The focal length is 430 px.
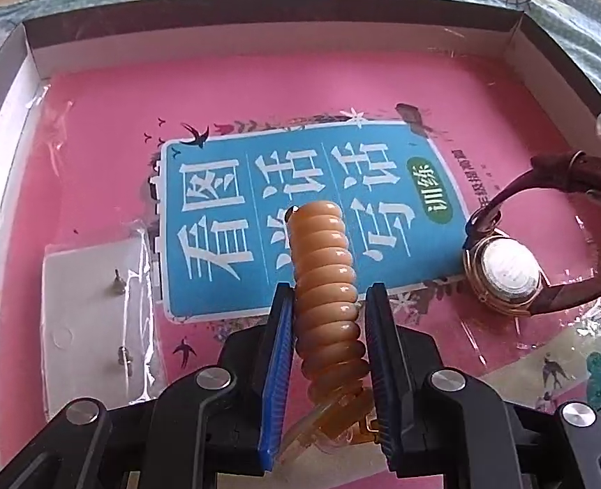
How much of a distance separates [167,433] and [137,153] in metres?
0.136

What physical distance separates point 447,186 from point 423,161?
0.016m

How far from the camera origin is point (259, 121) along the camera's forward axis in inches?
7.45

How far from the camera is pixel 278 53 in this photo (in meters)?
0.214

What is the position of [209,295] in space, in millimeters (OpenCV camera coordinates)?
(-30, 17, 142)

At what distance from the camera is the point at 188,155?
0.571ft

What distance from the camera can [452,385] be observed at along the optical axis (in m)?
0.076

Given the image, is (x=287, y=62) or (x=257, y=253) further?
(x=287, y=62)

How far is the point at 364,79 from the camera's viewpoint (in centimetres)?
21.2

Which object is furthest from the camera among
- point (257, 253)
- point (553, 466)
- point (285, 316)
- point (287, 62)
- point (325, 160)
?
point (287, 62)

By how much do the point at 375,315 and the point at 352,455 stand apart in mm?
49

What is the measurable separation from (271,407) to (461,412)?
0.036 metres

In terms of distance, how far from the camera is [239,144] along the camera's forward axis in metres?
0.180

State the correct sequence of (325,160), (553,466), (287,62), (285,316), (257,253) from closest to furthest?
1. (553,466)
2. (285,316)
3. (257,253)
4. (325,160)
5. (287,62)

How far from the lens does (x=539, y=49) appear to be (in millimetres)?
213

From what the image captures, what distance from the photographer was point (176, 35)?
0.196m

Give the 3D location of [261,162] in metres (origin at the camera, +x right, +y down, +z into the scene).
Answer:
(-0.016, -0.033, 0.174)

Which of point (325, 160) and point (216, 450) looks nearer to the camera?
point (216, 450)

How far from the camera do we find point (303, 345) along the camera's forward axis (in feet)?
0.369

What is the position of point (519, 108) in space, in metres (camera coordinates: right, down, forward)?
(0.127, -0.077, 0.217)

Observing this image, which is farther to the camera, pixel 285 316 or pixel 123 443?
pixel 285 316

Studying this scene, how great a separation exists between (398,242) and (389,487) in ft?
0.291

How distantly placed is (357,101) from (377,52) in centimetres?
4.7
